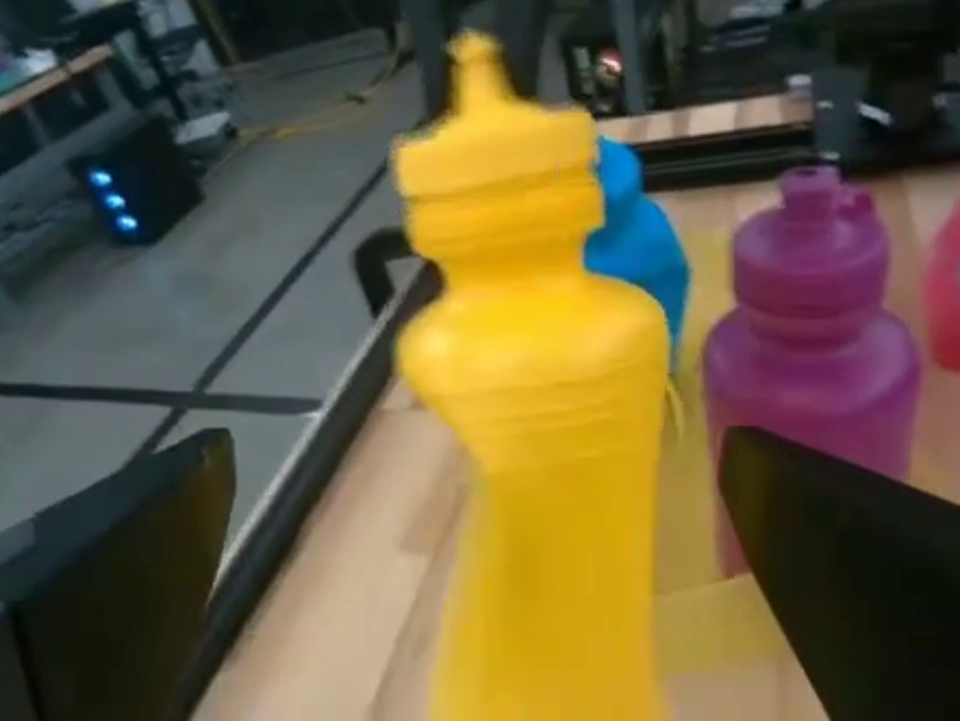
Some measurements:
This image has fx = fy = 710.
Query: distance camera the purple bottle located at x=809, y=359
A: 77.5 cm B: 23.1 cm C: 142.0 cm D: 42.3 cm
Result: B
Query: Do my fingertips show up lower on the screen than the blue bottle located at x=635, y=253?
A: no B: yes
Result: B
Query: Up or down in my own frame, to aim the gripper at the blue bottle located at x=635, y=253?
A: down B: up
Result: A
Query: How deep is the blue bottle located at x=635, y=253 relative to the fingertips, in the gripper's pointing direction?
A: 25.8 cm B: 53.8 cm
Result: A
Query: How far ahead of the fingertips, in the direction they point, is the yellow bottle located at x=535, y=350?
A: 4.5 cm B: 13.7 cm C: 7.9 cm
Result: A
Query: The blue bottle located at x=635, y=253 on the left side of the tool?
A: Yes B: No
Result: B
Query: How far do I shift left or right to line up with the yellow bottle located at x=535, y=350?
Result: 1.3 cm to the right
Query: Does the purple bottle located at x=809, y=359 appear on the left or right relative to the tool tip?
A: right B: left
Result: A
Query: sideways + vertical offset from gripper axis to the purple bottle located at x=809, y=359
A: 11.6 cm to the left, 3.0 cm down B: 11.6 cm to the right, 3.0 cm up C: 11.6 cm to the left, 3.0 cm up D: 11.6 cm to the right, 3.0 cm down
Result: D
